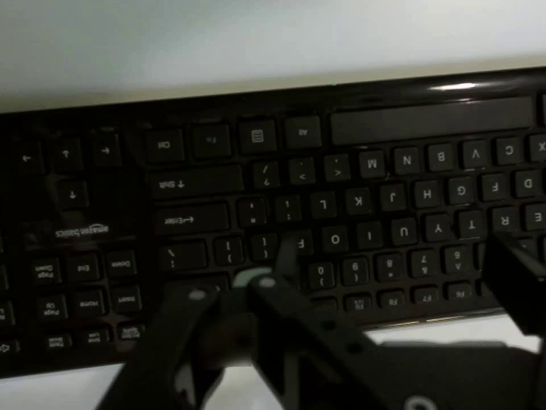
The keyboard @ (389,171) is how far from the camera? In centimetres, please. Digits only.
22.1
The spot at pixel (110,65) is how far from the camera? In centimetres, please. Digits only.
23.2
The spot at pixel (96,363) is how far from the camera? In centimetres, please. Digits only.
23.2
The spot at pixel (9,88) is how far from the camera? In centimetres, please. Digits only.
23.4
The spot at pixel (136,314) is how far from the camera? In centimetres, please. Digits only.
23.0
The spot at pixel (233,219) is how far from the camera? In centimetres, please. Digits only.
22.5
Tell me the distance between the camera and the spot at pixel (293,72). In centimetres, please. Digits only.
23.1
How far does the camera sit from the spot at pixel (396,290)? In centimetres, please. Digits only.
22.5
